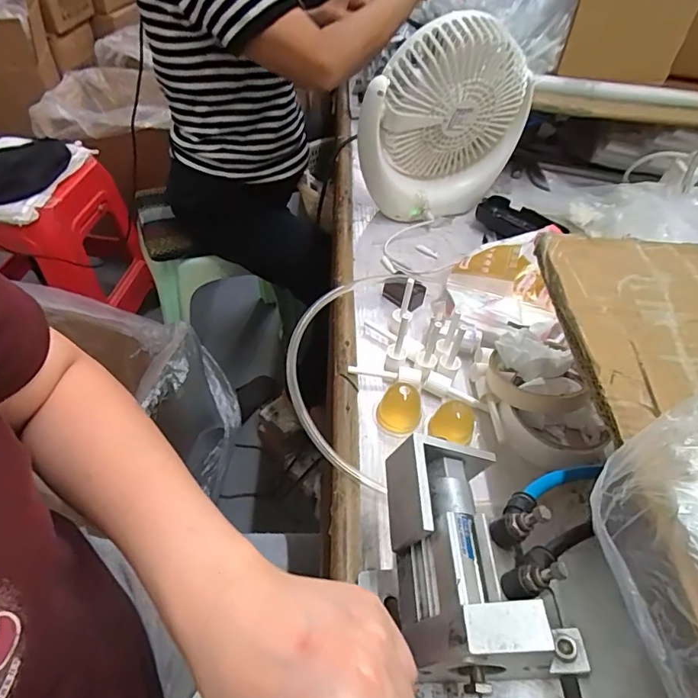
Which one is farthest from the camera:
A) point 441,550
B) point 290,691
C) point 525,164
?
point 525,164

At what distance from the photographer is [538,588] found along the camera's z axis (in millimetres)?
227

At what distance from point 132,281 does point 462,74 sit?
1.217 m

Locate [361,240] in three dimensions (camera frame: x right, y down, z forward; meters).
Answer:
(0.015, -0.133, 0.603)

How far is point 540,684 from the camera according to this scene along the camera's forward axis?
0.256 metres

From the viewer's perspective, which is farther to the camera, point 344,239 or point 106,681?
point 344,239

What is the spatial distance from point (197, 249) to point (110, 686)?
0.832 m

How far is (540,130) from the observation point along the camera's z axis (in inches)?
33.18

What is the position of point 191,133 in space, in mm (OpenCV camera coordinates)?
(-270, -371, 836)

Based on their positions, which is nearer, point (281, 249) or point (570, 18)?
point (570, 18)

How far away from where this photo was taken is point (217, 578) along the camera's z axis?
0.212m

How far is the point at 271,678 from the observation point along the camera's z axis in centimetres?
18.0

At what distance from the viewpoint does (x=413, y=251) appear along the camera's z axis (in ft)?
1.940

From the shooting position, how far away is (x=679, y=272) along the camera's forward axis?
1.142 ft

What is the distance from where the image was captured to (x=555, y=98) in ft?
2.039

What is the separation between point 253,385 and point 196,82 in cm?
78.4

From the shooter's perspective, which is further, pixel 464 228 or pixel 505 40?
pixel 464 228

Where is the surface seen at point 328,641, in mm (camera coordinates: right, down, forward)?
(-8, 115, 191)

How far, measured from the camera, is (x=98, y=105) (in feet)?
4.969

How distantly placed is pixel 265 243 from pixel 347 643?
794mm

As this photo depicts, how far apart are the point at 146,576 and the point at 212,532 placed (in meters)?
0.034

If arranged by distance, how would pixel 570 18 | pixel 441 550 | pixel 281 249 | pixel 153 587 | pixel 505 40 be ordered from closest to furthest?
pixel 153 587 → pixel 441 550 → pixel 505 40 → pixel 570 18 → pixel 281 249

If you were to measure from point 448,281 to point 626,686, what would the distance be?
0.362m
